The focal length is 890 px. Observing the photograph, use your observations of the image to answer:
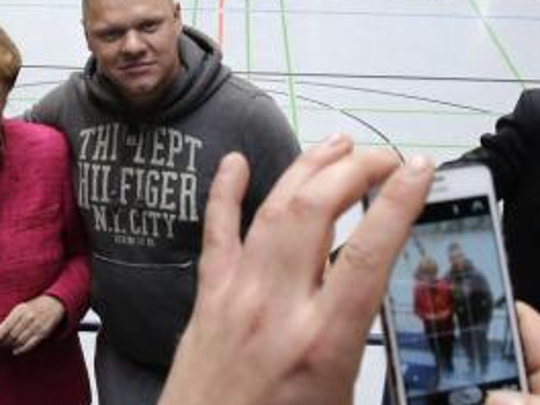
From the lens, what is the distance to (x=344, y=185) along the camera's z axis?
3.08ft

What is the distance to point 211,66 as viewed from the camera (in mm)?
3169

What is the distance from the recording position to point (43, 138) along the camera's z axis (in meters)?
2.99

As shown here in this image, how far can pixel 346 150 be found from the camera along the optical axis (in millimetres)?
1014

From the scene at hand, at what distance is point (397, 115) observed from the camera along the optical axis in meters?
9.37

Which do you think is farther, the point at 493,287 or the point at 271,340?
the point at 493,287

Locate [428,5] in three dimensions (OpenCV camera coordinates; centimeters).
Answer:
(222, -277, 1237)

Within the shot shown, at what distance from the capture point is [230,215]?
1043 mm

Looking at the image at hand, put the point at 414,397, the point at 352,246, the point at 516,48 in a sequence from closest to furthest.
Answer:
the point at 352,246 < the point at 414,397 < the point at 516,48

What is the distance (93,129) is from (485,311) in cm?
189

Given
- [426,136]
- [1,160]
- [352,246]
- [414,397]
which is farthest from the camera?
[426,136]

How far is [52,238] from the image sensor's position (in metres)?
2.92

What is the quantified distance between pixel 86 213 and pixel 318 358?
2.23 m

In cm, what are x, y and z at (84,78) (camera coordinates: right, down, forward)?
(-67, -45, 319)

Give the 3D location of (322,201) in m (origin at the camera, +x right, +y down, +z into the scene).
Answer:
(0.05, 0.00, 0.92)

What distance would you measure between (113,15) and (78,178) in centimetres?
60

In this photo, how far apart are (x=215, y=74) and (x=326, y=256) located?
2.30 meters

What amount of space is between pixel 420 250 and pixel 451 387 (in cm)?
24

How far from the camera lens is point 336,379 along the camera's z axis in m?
0.89

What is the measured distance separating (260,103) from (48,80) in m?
6.97

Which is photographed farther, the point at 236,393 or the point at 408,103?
the point at 408,103

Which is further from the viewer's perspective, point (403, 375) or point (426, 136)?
point (426, 136)

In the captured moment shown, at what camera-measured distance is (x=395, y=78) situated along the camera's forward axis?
10203mm
